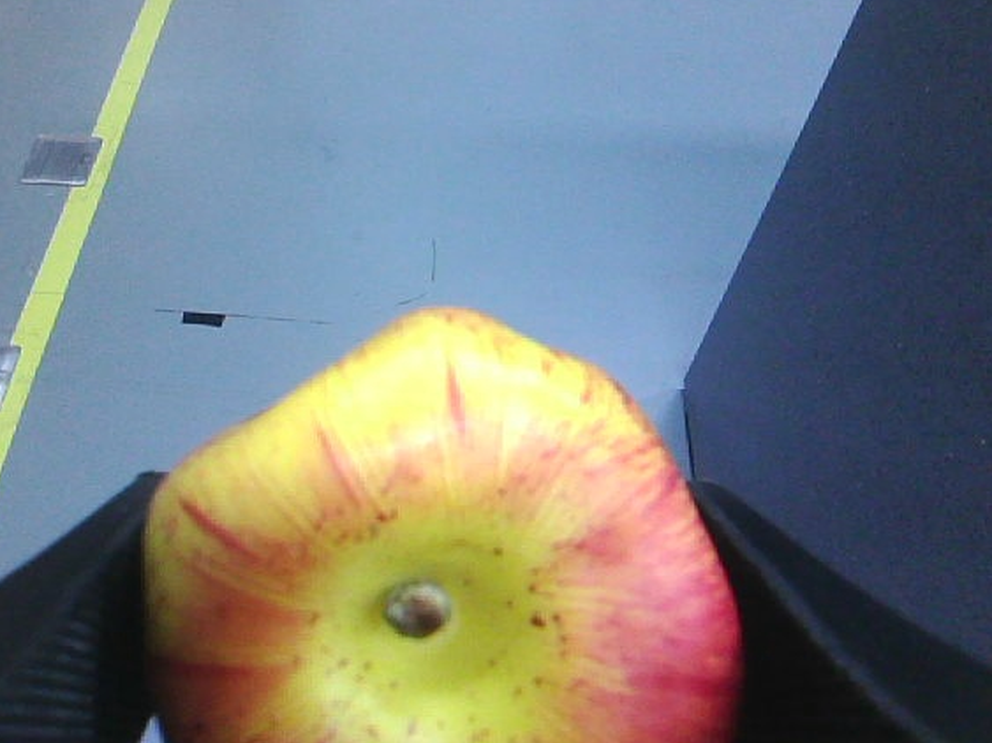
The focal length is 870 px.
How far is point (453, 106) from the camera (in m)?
1.605
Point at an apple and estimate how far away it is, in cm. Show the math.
Pixel: (443, 562)
Edges: (145, 540), (707, 540)
Span in the image = 707 - 145 = 562 px
Actual span ≈ 7.0 cm
Depth = focal length · actual span / span in the image = 870 · 7.0 / 562 = 10.8 cm
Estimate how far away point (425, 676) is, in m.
0.102
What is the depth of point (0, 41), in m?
1.722
